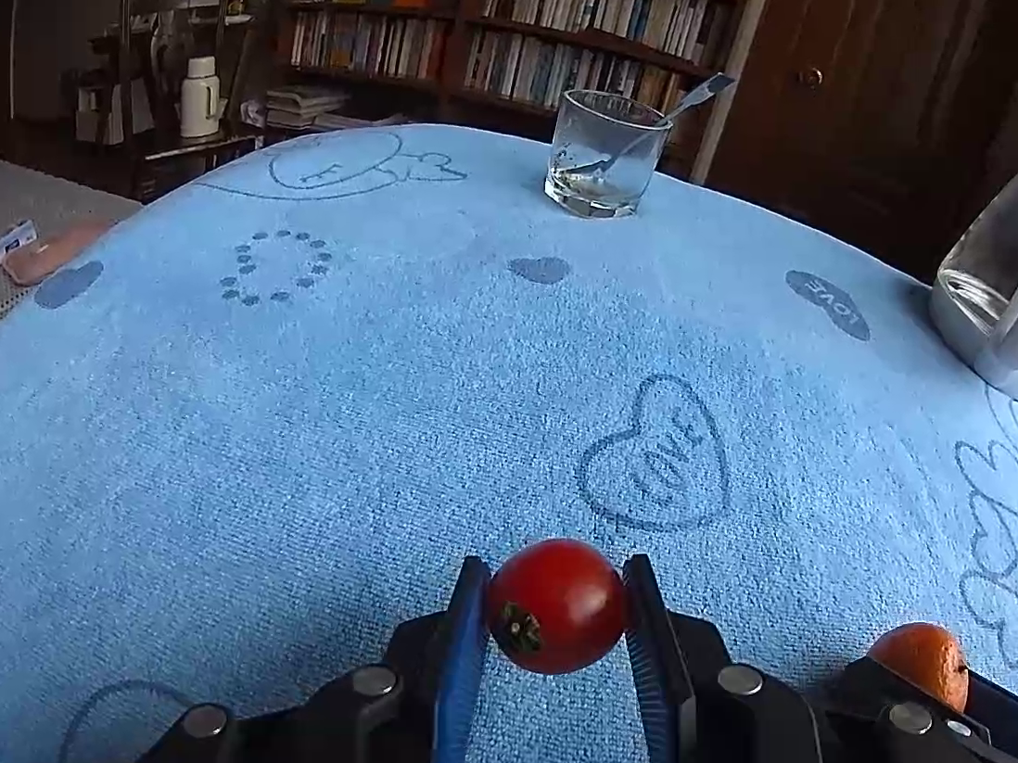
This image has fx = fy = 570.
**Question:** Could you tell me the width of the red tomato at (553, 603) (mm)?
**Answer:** 28 mm.

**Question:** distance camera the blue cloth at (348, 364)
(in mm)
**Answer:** 199 mm.

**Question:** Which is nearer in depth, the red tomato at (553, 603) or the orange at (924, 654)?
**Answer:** The red tomato.

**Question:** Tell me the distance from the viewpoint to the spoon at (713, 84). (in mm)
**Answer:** 283 mm.

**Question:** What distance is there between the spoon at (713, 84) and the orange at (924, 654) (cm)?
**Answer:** 30.7 cm.

